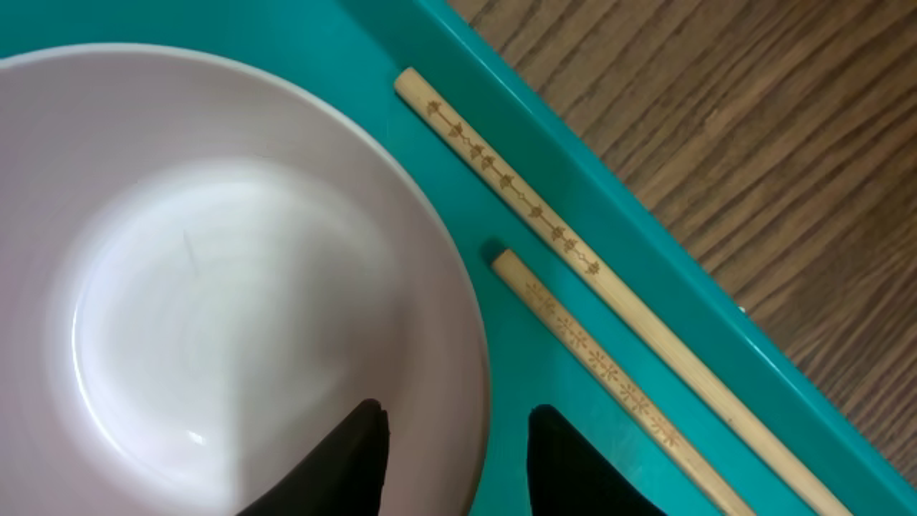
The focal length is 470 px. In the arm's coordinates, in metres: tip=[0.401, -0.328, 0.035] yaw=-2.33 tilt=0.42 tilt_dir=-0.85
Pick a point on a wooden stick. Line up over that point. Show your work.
Wooden stick: pixel (419, 93)
Going straight down, the gripper lands at: (454, 424)
Offset right in the image ≈ -0.009 m
Offset up in the image ≈ 0.075 m
Image right, in the arm's axes = (cos(yaw), sin(yaw)) = (cos(-2.33), sin(-2.33)) = (-0.688, -0.725)
Image up, in the arm's axes = (-sin(yaw), cos(yaw)) = (0.725, -0.688)
Move = offset right × image right + offset up × image up = -0.009 × (-0.688, -0.725) + 0.075 × (0.725, -0.688) = (0.061, -0.045) m
New position = tip + move = (0.401, -0.328) + (0.061, -0.045) = (0.462, -0.373) m
Length of the move = √(0.061² + (-0.045)²) = 0.076 m
Lined up to begin with (within 0.02 m)? 0.076 ≥ 0.02, so no
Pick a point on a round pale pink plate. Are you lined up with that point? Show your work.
Round pale pink plate: pixel (237, 294)
Going straight down, the gripper lands at: (454, 424)
Offset right in the image ≈ -0.056 m
Offset up in the image ≈ 0.023 m
Image right, in the arm's axes = (cos(yaw), sin(yaw)) = (cos(-2.33), sin(-2.33)) = (-0.688, -0.725)
Image up, in the arm's axes = (-sin(yaw), cos(yaw)) = (0.725, -0.688)
Move = offset right × image right + offset up × image up = -0.056 × (-0.688, -0.725) + 0.023 × (0.725, -0.688) = (0.055, 0.025) m
New position = tip + move = (0.401, -0.328) + (0.055, 0.025) = (0.456, -0.303) m
Length of the move = √(0.055² + 0.025²) = 0.060 m
Lined up (within 0.02 m)? 0.060 ≥ 0.02, so no
